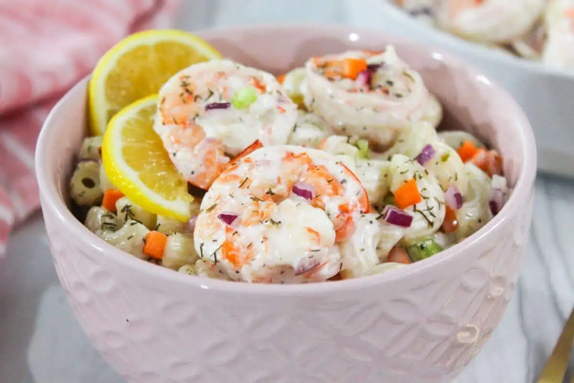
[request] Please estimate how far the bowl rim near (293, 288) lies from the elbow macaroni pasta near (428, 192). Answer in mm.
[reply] Straight line: 69 mm.
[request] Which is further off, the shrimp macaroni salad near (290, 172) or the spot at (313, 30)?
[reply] The spot at (313, 30) is farther.
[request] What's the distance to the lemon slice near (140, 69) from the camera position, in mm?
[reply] I'd say 313 mm.
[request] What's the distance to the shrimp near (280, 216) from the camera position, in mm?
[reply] It's 247 mm away.
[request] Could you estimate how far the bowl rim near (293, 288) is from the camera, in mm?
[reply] Depth: 227 mm.
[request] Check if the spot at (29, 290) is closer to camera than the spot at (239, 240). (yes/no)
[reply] no
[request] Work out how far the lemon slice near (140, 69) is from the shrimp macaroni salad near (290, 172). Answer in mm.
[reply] They're about 82 mm apart.
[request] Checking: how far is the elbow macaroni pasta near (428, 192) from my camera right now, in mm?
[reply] Close to 278 mm.
